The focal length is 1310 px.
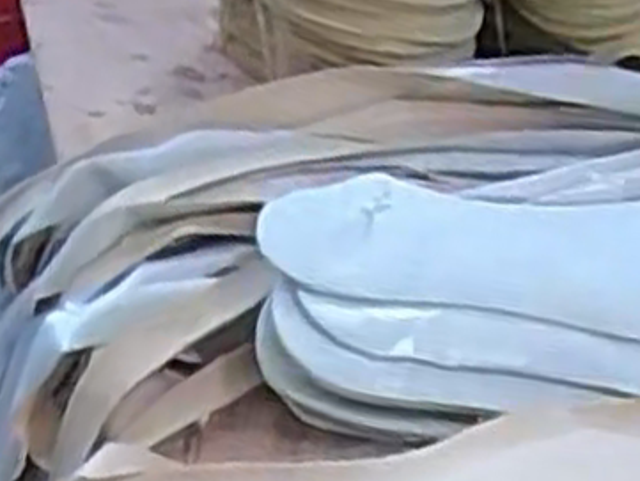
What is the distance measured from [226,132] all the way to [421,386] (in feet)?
0.67

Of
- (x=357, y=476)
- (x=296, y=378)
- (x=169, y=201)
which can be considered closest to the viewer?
(x=357, y=476)

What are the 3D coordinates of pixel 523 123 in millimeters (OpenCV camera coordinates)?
(98, -56, 631)

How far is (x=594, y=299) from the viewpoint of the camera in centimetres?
52.3

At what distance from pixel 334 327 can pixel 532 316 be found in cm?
8.0

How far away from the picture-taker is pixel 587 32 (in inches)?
26.94

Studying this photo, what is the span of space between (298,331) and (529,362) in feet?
0.29

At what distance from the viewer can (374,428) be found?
1.623ft

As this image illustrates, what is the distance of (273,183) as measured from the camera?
58.9cm

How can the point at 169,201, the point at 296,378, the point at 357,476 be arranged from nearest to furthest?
the point at 357,476
the point at 296,378
the point at 169,201

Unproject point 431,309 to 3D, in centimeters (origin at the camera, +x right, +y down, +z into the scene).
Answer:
(4.3, 2.7, 50.7)

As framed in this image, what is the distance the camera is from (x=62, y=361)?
0.55m

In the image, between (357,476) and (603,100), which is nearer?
(357,476)

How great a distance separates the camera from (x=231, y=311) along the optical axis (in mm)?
522

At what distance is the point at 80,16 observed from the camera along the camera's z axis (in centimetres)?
92.5

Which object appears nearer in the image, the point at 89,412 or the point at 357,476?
the point at 357,476

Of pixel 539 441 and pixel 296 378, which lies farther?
pixel 296 378

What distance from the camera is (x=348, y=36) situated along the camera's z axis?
0.67 meters

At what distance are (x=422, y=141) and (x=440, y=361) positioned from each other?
0.511 ft

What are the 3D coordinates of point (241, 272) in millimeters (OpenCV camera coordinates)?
(-33, 13, 553)

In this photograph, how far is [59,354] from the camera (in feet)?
1.79

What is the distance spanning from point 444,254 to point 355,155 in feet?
0.34

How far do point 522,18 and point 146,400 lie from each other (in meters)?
0.31
